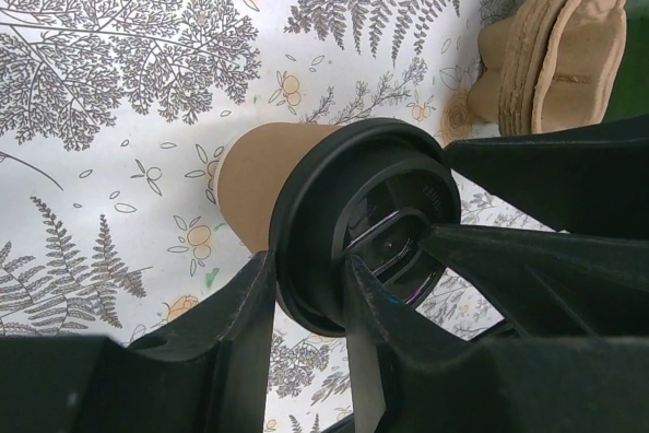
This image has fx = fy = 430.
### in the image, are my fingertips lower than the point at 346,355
no

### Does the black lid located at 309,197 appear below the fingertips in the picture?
no

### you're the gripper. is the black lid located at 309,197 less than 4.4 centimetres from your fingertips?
yes

